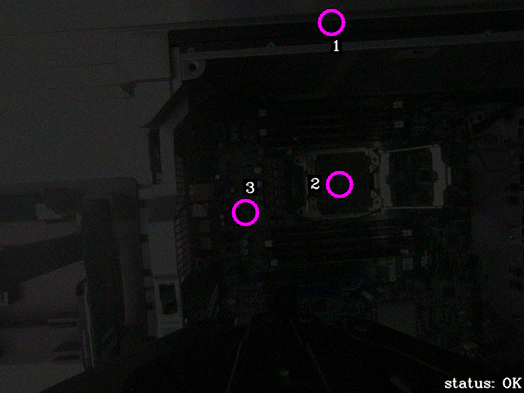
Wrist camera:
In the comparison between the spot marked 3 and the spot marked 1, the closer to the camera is the spot marked 1.
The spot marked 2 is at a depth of 350 mm.
